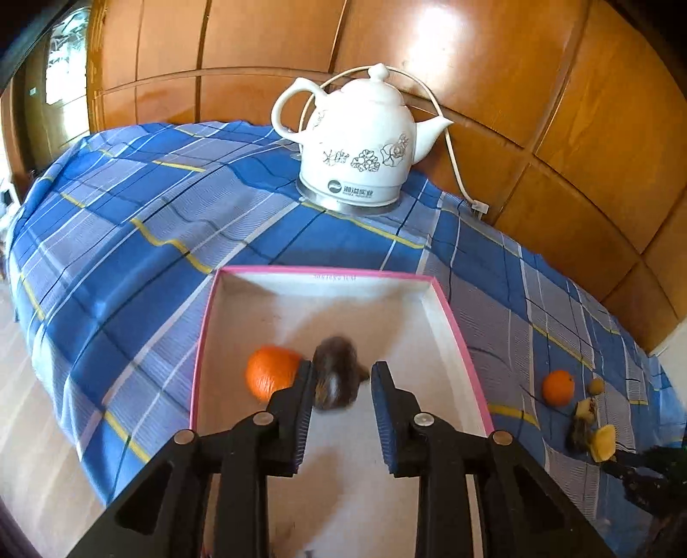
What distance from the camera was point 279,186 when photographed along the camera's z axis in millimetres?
336

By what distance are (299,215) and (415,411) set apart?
0.267 metres

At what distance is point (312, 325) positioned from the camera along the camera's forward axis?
20.7 centimetres

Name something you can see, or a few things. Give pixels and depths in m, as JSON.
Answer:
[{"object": "pink-rimmed box", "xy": [455, 326], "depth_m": 0.198}, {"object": "orange", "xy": [273, 371], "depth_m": 0.140}]

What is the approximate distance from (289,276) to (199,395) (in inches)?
4.48

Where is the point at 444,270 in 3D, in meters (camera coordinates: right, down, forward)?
(0.115, -0.032, 0.278)

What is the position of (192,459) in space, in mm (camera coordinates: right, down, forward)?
(-42, 45, 56)

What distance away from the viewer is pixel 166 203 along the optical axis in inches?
9.81

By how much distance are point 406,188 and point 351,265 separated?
0.808 ft

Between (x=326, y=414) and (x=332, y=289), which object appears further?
(x=332, y=289)

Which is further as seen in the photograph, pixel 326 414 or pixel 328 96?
pixel 328 96

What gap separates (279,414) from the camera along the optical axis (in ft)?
0.268

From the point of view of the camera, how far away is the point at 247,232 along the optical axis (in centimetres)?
26.3

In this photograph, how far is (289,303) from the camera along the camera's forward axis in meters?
0.214

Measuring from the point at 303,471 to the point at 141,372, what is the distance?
135mm

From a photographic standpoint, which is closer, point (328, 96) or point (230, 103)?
point (328, 96)

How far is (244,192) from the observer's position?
0.313 m

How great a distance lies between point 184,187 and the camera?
0.270 metres
